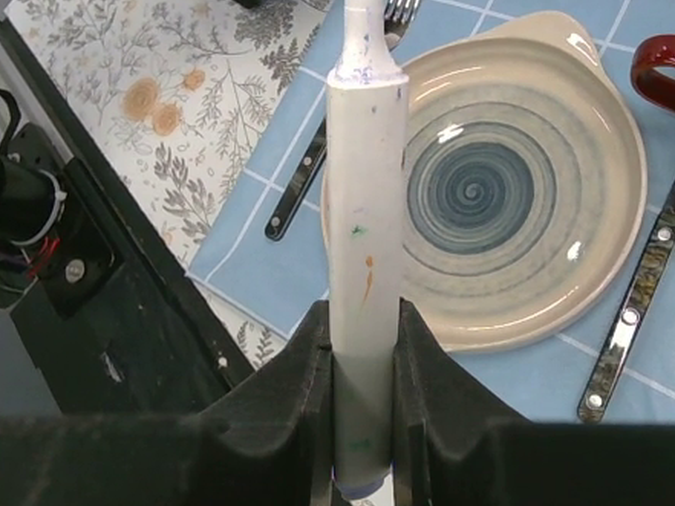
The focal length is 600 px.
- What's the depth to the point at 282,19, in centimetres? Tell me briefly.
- In this image, the depth of the point at 282,19 is roughly 46.2 cm.
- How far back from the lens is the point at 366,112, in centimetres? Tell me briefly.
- Along the camera's viewing axis, the point at 366,112 is 8.9 cm out.
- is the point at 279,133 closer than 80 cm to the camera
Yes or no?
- Yes
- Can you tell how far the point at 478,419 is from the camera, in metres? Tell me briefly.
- The point at 478,419 is at a depth of 0.077 m.
